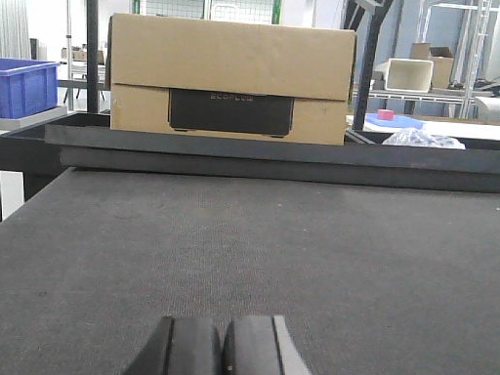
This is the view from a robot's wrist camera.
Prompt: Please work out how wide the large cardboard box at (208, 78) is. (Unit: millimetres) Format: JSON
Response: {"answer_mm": 210}

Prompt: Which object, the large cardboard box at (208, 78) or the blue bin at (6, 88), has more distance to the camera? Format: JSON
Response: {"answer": "blue bin"}

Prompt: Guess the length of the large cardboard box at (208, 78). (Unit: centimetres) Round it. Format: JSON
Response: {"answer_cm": 46}

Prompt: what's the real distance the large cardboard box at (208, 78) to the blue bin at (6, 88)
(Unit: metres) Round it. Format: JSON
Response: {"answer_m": 0.76}

